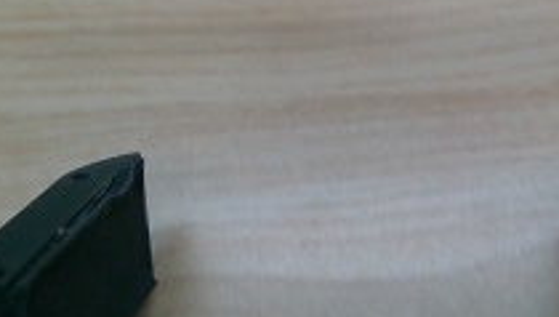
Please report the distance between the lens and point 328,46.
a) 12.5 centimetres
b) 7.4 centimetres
a)
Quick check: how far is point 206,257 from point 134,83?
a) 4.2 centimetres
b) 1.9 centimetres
a)
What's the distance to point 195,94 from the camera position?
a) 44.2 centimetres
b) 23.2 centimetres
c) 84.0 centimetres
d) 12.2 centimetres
d)
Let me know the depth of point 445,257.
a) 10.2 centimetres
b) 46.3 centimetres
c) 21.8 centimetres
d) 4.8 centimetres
a)
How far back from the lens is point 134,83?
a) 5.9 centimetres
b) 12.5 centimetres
b)
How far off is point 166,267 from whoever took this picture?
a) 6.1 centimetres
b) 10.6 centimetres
b)
